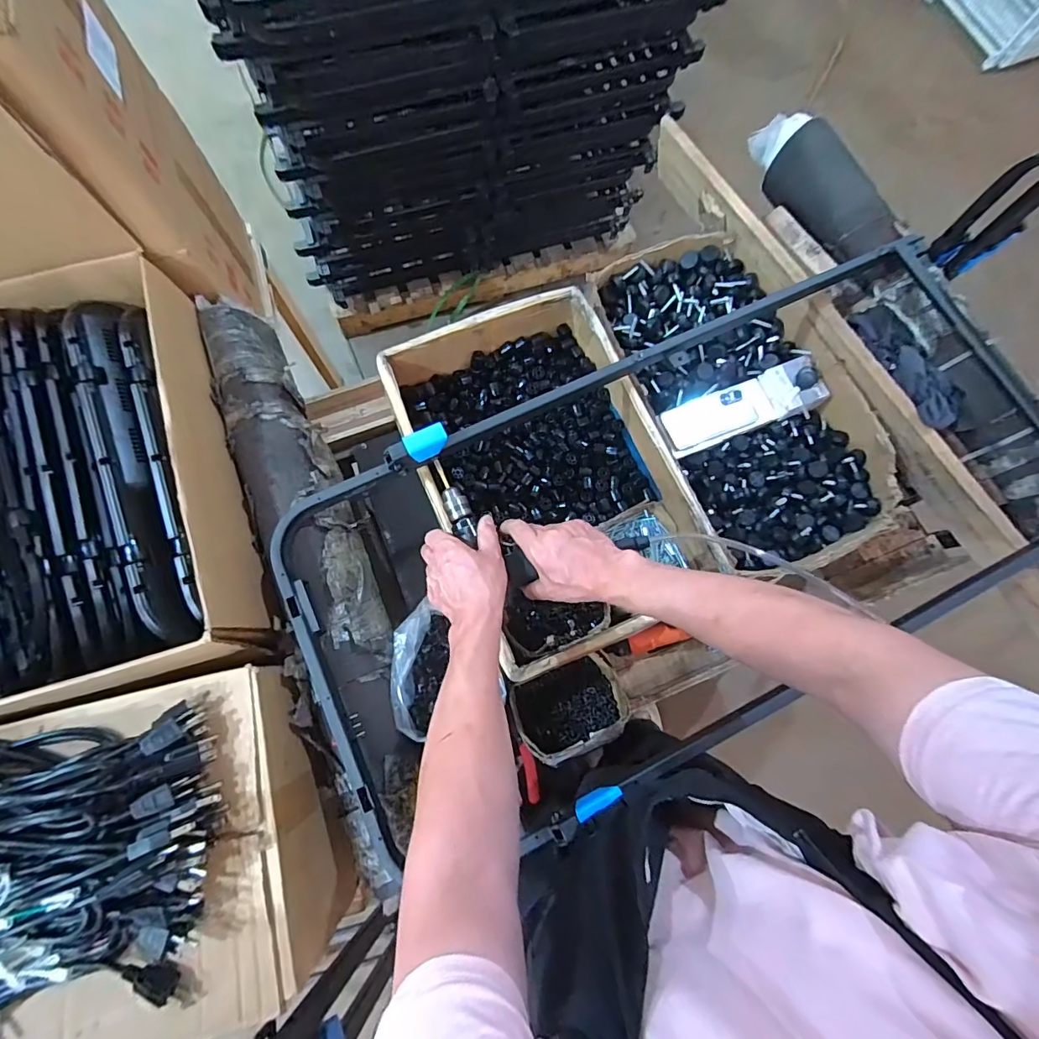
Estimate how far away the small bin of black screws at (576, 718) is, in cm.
75.0
